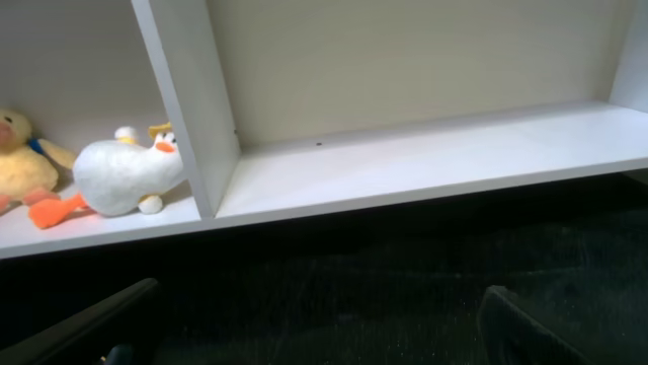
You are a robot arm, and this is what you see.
Q: Is the list [the yellow duck at 27,171, the white duck at 125,172] already sorted by image x from smallest to largest, with x growing rightward?
A: yes
Q: Seen from the camera, in which direction would pushing the yellow duck at 27,171 sideways never bring it nearer to the white duck at 125,172: left or right?
A: left
